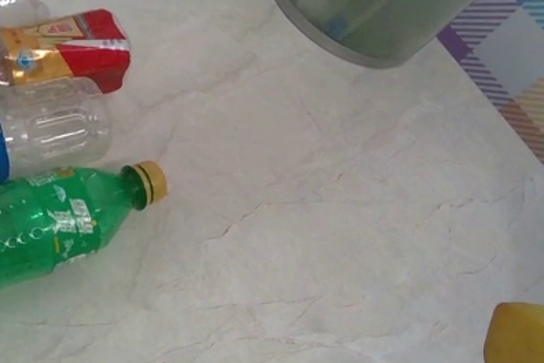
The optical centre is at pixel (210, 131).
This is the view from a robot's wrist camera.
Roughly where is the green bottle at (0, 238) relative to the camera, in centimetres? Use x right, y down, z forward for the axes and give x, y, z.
[-11.3, 5.8, 28.9]

